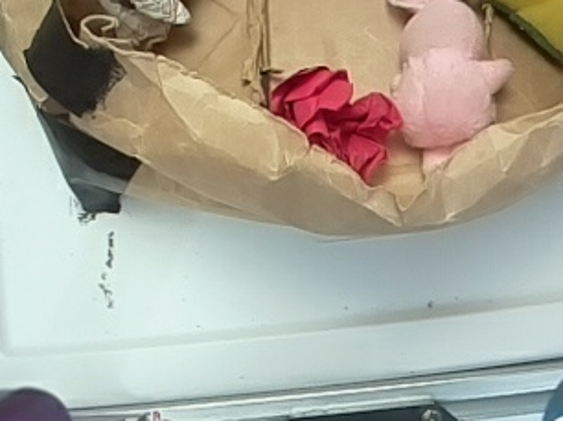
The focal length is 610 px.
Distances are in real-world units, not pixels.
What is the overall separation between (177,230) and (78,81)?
12.6 centimetres

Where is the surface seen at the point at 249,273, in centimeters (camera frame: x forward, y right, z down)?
(29.2, -1.5, 3.0)

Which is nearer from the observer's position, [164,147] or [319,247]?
[164,147]

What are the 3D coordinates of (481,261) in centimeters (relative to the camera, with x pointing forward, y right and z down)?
(28.6, 9.5, 2.5)

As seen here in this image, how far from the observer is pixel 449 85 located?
25.4 centimetres

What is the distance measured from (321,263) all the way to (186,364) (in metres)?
0.08

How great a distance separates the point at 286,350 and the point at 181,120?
150 mm

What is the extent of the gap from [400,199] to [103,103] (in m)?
0.09

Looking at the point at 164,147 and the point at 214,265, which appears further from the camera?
the point at 214,265

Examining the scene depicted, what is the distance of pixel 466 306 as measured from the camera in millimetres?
285

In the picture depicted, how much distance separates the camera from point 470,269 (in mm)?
286

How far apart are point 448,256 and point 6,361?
22.0cm

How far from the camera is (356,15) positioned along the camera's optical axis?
0.963 feet

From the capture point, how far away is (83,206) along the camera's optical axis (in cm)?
29.3

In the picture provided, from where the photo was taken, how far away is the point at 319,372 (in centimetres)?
28.5

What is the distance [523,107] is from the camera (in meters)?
0.28

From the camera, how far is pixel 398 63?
0.29 meters

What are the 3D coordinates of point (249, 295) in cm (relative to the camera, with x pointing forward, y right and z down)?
(29.0, -1.5, 4.0)

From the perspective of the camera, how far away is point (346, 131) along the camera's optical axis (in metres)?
0.26

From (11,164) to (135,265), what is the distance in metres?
0.08
